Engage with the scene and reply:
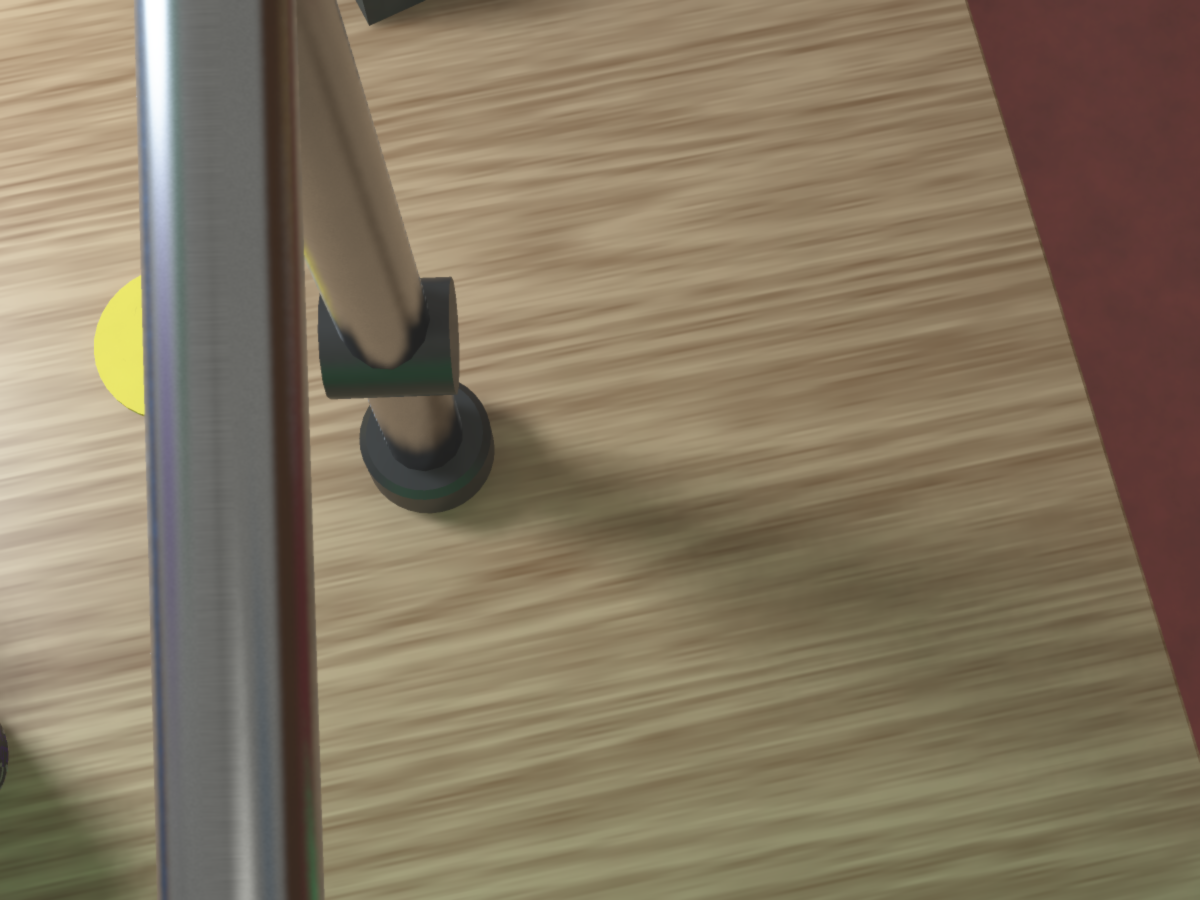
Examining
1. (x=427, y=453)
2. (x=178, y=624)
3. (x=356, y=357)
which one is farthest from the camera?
(x=427, y=453)

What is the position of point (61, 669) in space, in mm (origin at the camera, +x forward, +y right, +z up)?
(951, -282, -115)

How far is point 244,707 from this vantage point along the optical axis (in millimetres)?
428

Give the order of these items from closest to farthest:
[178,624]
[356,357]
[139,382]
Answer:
[178,624] → [356,357] → [139,382]

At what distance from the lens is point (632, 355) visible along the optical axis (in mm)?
998

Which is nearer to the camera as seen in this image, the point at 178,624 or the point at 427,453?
the point at 178,624

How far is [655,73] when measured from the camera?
104.9cm

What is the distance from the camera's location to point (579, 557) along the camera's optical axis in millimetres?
965

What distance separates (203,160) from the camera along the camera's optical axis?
1.429ft

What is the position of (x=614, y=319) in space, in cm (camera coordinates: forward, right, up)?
(100.5, 0.8, 7.2)

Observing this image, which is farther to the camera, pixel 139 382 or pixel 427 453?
pixel 139 382

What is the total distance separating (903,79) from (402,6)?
294 mm

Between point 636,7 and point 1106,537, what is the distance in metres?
0.41

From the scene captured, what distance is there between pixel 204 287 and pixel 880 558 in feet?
1.94

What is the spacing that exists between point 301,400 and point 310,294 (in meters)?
0.58

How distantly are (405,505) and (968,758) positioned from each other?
32.1 cm

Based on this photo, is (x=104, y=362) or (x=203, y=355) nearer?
(x=203, y=355)

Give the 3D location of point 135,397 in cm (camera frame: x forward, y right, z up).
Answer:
(99.1, -25.3, 2.9)

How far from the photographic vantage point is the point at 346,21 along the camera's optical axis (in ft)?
3.48

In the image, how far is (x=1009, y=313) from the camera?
100.3 centimetres

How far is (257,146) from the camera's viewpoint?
1.443ft

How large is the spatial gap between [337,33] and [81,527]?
50.6cm

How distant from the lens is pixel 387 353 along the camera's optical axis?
2.535 ft
